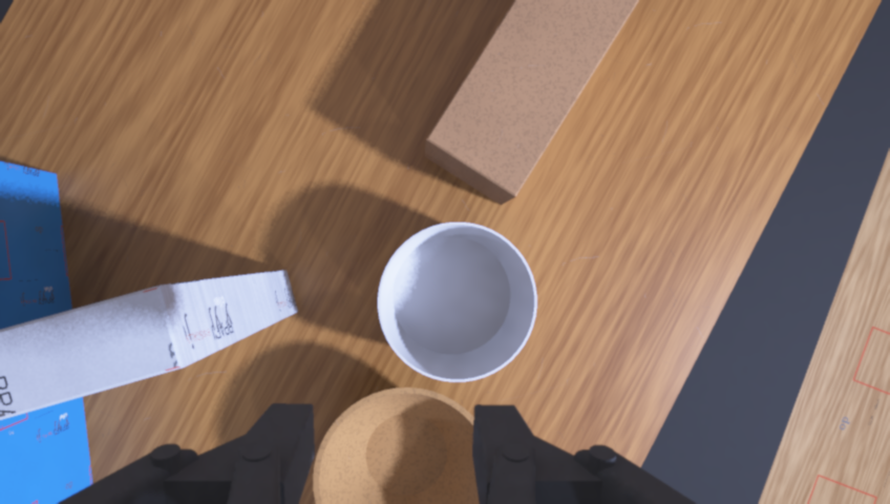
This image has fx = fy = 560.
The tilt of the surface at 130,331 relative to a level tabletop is 0 degrees.
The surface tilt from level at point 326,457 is 70 degrees.
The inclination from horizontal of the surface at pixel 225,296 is 90 degrees.
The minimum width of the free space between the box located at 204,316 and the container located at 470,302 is 2 in.
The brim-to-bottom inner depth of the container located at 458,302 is 2 in.
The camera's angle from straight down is 3 degrees.
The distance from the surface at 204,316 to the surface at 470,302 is 6 in.
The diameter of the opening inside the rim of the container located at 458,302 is 3 in.
